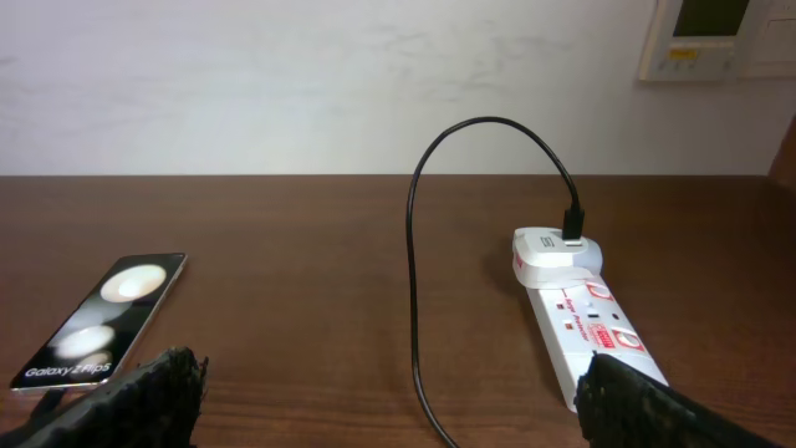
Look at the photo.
Is the phone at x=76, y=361 on the left or right of the gripper as seen in the photo?
Answer: Left.
What is the remaining forward travel for the fingers to reach the phone?
Answer: 16.5 centimetres.
